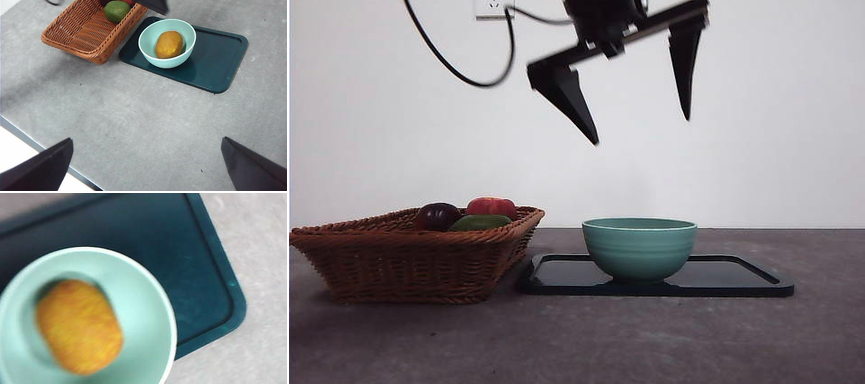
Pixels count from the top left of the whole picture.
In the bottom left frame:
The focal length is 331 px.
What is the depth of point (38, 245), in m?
0.275
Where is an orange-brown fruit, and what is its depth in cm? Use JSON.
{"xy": [80, 336], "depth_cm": 22.7}
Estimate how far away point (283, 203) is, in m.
0.327
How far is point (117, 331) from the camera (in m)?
0.239
